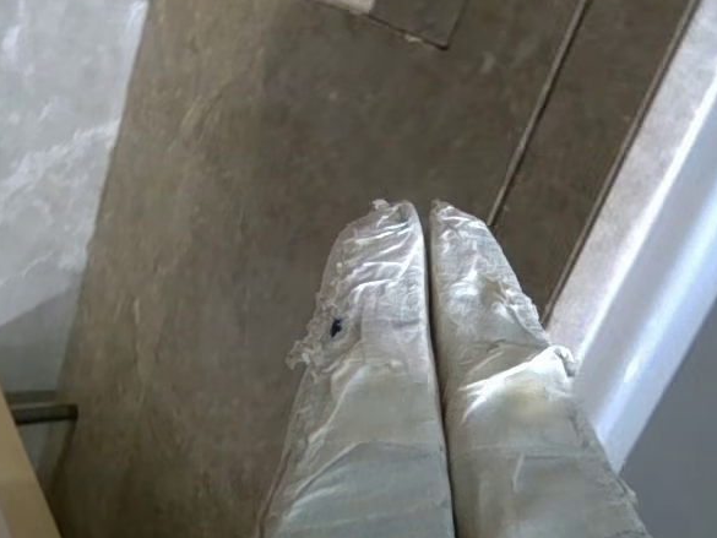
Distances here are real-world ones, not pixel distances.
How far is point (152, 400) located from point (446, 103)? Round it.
approximately 18 in

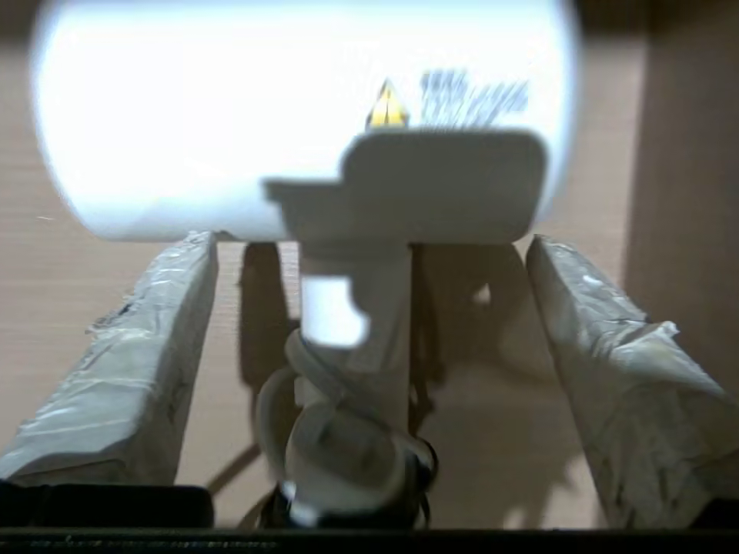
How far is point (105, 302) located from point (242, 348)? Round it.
approximately 2 in

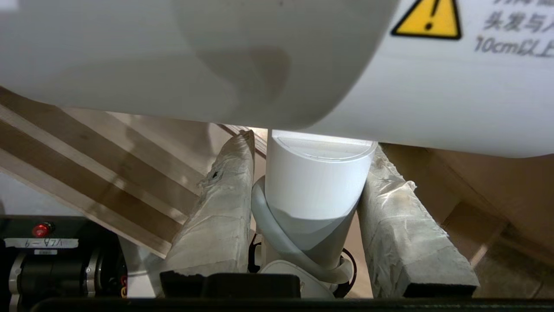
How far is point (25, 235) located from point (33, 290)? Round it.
approximately 5 in

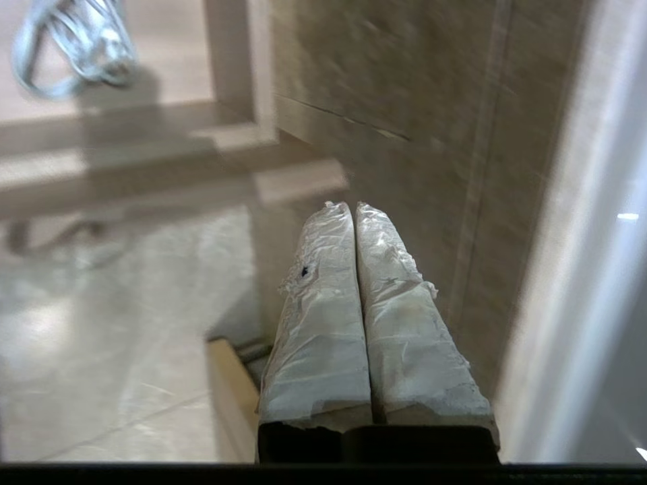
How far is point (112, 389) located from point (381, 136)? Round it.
approximately 30 in

